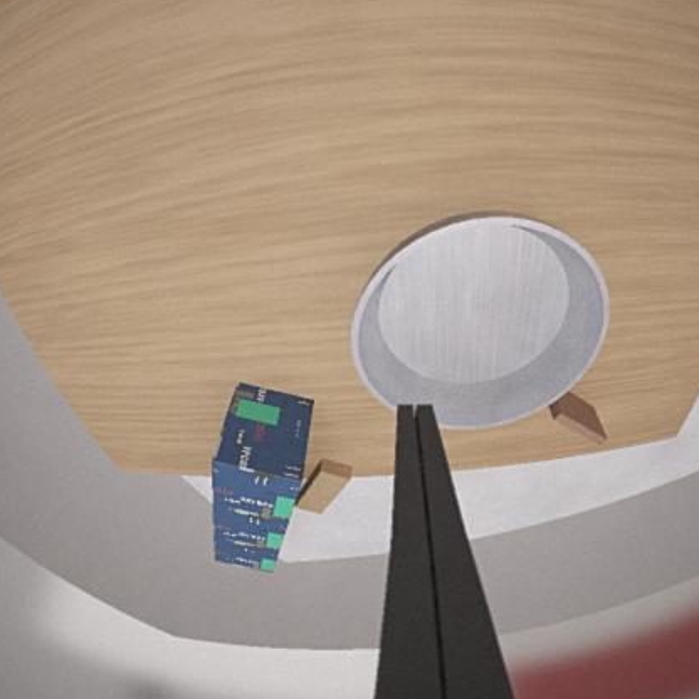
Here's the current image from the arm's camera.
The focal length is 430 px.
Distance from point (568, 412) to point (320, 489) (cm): 18 cm
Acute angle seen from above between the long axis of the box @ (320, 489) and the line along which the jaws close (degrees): 65 deg
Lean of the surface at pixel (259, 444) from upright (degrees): 0 deg
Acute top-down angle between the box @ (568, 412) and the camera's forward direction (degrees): 62 deg
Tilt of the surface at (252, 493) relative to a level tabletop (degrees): 0 deg
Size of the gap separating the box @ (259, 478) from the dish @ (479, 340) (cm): 5 cm
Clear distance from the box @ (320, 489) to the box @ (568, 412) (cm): 14 cm
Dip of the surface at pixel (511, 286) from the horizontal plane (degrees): 0 deg
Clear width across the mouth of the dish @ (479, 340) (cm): 12 cm
